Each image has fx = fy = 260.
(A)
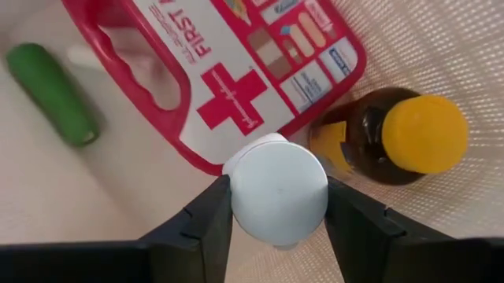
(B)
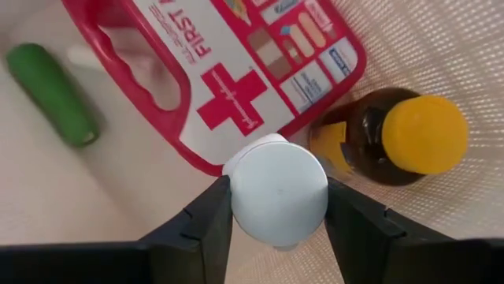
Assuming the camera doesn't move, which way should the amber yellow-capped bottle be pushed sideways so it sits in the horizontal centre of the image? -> Left
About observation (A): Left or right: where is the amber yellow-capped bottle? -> Right
